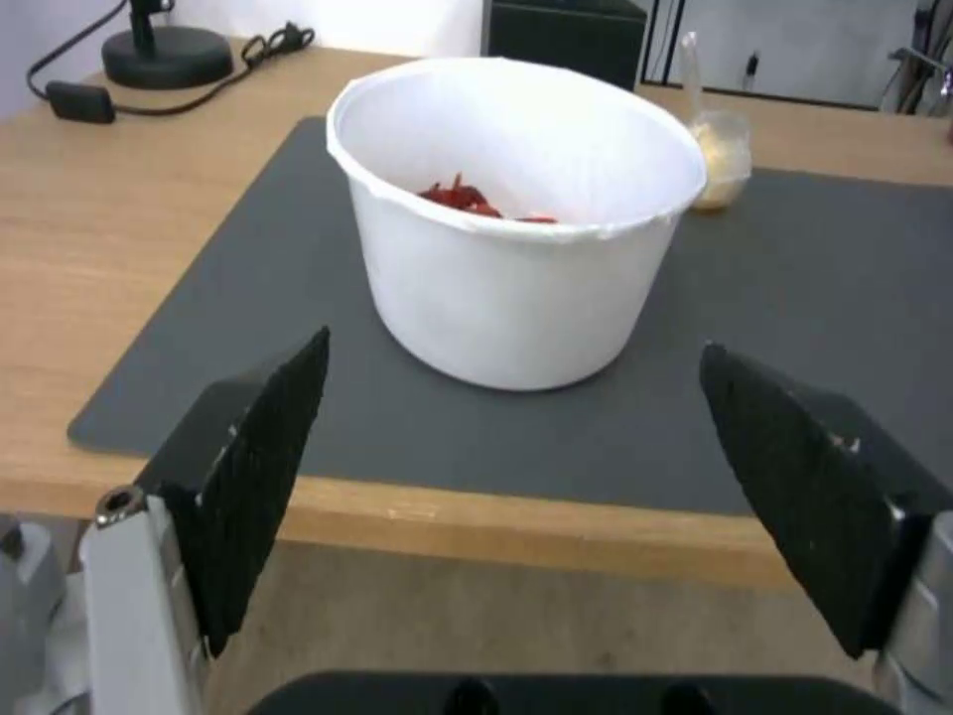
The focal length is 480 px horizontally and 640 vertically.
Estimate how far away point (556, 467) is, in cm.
25.5
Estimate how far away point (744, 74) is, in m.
3.226
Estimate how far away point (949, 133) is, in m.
0.733
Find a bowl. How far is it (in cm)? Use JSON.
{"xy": [516, 259], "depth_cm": 22.5}
